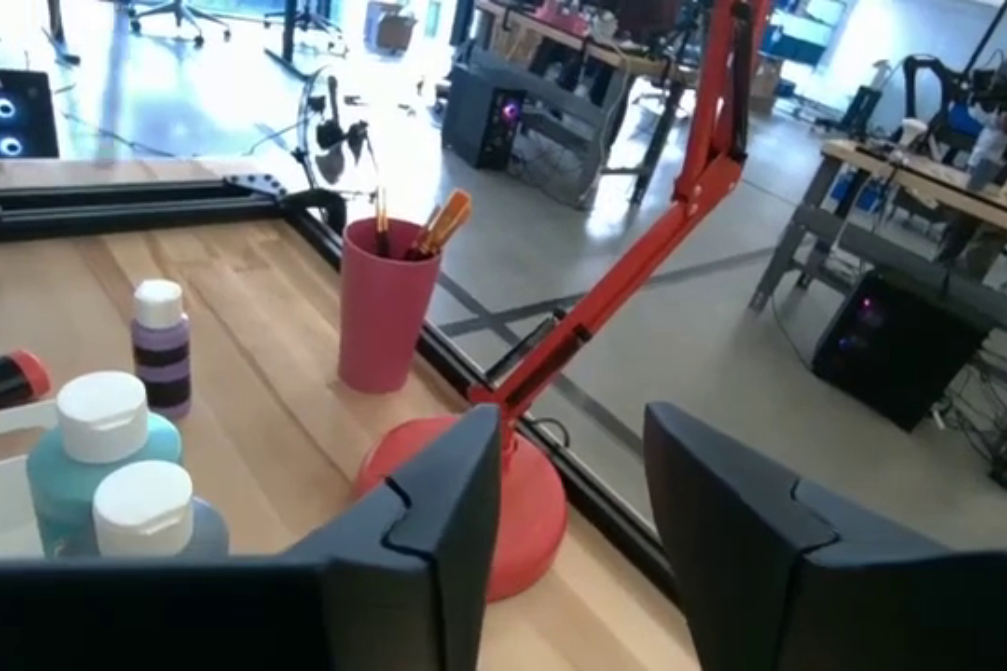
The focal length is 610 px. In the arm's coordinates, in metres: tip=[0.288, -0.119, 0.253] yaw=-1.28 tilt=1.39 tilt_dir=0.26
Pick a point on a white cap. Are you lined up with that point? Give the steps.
White cap: at (144, 492)
Where the gripper would land, going straight down: below the image
Error right in the image: about -0.114 m
Error up in the image: about 0.051 m
Image right, in the arm's axes = (cos(yaw), sin(yaw)) = (cos(-1.28), sin(-1.28)) = (0.287, -0.958)
Image up, in the arm's axes = (-sin(yaw), cos(yaw)) = (0.958, 0.287)
Move = error right * image right + error up * image up = -0.114 * (0.287, -0.958) + 0.051 * (0.958, 0.287) = (0.016, 0.124) m
Goal = tip + move = (0.288, -0.119) + (0.016, 0.124) = (0.304, 0.005) m
Distance to move = sqrt(0.016^2 + 0.124^2) = 0.125 m
Lined up (within 0.02 m)? 0.125 >= 0.02, so no
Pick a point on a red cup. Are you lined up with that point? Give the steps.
Red cup: at (388, 286)
Where the gripper would land, going straight down: below the image
Error right in the image: about -0.085 m
Error up in the image: about 0.316 m
Image right, in the arm's axes = (cos(yaw), sin(yaw)) = (cos(-1.28), sin(-1.28)) = (0.287, -0.958)
Image up, in the arm's axes = (-sin(yaw), cos(yaw)) = (0.958, 0.287)
Move = error right * image right + error up * image up = -0.085 * (0.287, -0.958) + 0.316 * (0.958, 0.287) = (0.278, 0.172) m
Goal = tip + move = (0.288, -0.119) + (0.278, 0.172) = (0.566, 0.053) m
Distance to move = sqrt(0.278^2 + 0.172^2) = 0.327 m
Lined up (within 0.02 m)? 0.327 >= 0.02, so no
